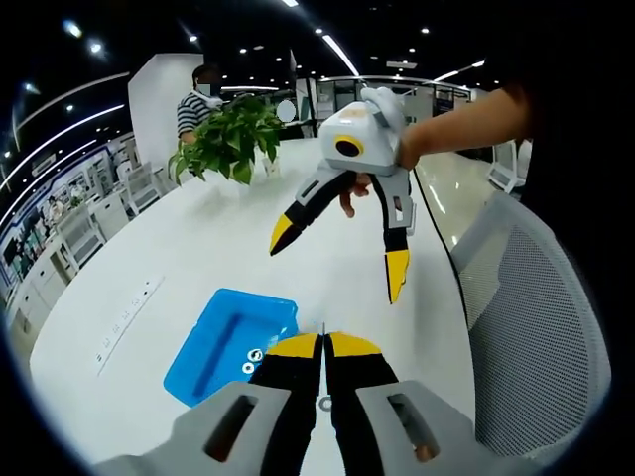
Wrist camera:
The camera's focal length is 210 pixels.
1. Which of these is closer to the viewer: the spot at (376, 290) or the spot at (401, 260)?
the spot at (401, 260)
2. Which of these is closer to the viewer: the spot at (479, 308) or the spot at (433, 385)?
the spot at (433, 385)
3. Which of these is closer to the viewer: the spot at (340, 292) or the spot at (392, 345)?
the spot at (392, 345)
4. What depth does the camera see the spot at (339, 178) at?
23 centimetres
